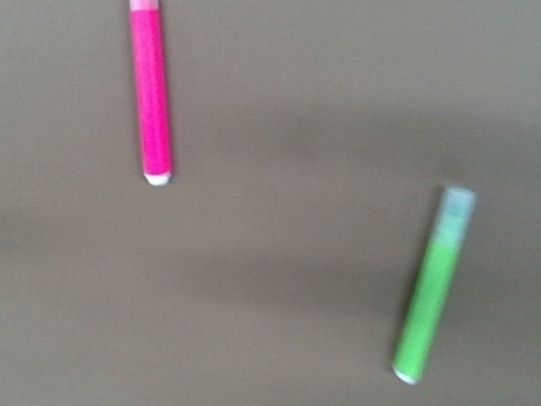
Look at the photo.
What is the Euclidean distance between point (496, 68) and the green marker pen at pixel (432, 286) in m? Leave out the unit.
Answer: 0.132
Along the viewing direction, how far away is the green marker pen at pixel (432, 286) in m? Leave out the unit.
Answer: 0.372
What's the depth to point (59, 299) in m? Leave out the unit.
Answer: 0.368
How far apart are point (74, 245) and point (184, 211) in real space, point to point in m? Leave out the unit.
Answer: 0.074
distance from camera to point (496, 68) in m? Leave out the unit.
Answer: 0.338
